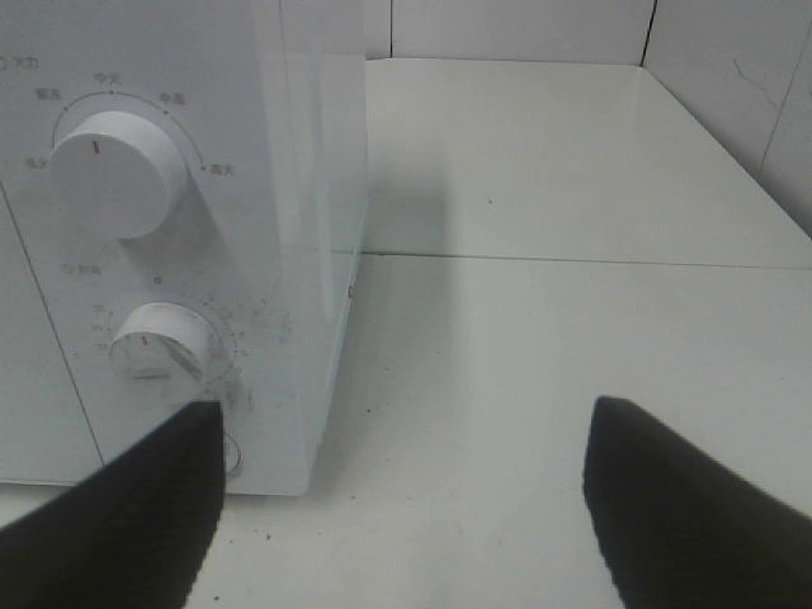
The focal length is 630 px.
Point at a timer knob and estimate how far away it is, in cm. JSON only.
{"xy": [119, 174], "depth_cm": 19.4}
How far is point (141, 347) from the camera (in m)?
0.23
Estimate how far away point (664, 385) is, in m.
0.40
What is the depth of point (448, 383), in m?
0.39
